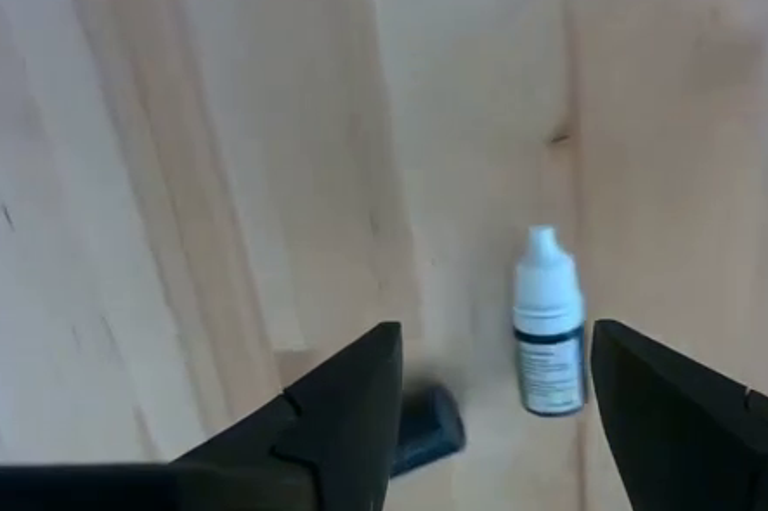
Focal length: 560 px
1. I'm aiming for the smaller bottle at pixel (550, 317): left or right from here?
right
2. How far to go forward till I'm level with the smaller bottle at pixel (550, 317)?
2.8cm
